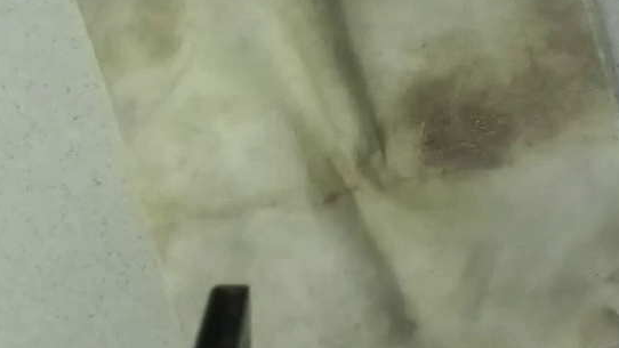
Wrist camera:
Prompt: The stained cream cloth at pixel (375, 135) is how far from the camera, in metres? Leave out the unit.
Response: 0.461

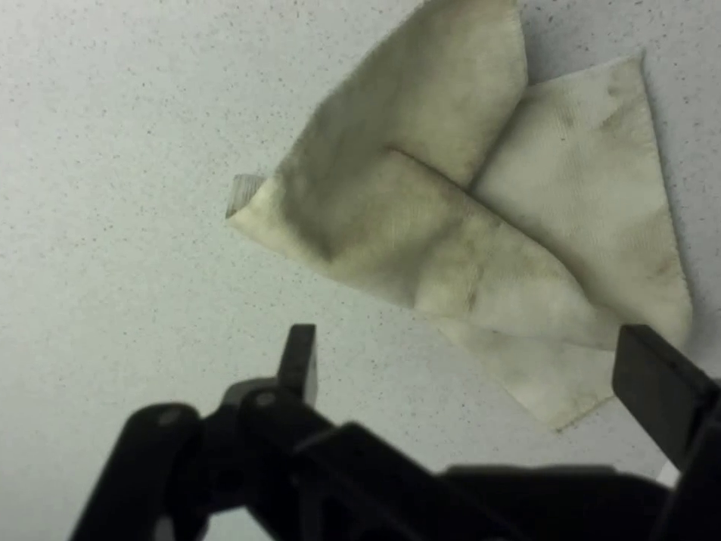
Prompt: The cloth at pixel (383, 209) is how far from the camera, in metres? Leave out the unit.
Response: 0.316

